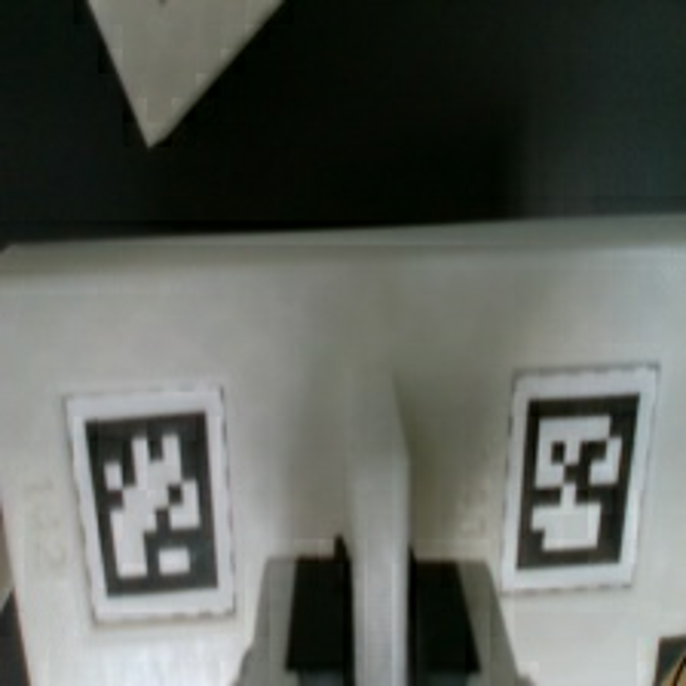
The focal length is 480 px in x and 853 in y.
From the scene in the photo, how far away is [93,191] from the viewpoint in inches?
4.76

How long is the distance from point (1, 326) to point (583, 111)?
0.422ft

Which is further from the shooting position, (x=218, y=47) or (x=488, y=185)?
(x=488, y=185)

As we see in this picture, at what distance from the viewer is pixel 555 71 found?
123 mm

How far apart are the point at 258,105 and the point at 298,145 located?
1.1 cm

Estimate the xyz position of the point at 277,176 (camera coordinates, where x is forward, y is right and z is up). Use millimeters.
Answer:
(123, -18, 23)

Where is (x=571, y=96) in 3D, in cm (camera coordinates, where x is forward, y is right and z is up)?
(12.5, 5.7, 3.5)

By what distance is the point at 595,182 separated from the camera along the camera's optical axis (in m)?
0.13

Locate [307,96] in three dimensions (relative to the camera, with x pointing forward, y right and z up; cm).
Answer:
(12.0, -1.0, 3.4)

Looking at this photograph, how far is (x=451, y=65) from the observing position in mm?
121

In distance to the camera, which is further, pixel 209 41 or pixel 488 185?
pixel 488 185

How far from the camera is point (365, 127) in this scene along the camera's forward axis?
12.2cm

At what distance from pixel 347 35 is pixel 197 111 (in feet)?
0.12

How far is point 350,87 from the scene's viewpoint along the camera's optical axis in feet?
0.39

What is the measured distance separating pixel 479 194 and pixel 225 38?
0.220ft

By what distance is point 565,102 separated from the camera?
0.12m

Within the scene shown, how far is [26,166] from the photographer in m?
0.12

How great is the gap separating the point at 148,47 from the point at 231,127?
0.02 metres

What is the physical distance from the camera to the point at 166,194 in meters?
0.12

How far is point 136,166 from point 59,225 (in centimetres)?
2.1
